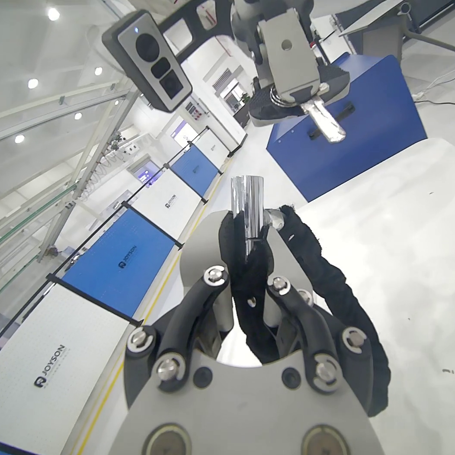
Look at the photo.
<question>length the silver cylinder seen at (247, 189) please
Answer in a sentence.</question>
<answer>The estimated length of the silver cylinder seen at (247, 189) is 4.7cm.</answer>
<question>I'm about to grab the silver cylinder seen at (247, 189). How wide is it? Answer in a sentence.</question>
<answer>The silver cylinder seen at (247, 189) has a width of 1.7cm.</answer>
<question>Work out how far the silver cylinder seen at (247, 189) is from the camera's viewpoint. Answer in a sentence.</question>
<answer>The camera is separated from the silver cylinder seen at (247, 189) by 12.2cm.</answer>
